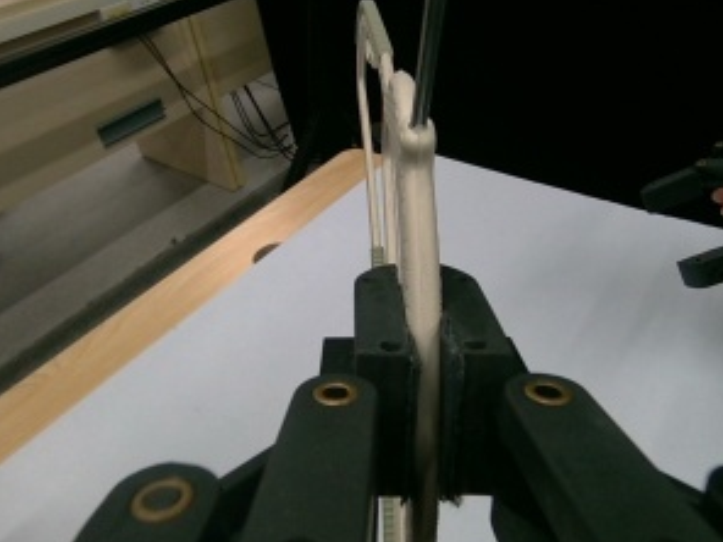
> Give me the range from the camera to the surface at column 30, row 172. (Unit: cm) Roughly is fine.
132 cm
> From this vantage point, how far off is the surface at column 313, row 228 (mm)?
607 mm
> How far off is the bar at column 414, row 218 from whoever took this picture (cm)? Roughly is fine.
9 cm
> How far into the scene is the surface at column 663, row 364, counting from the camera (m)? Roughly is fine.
0.42 m
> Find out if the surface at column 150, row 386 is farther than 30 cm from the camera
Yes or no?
Yes
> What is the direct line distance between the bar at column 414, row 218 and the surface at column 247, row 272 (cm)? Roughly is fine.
49 cm
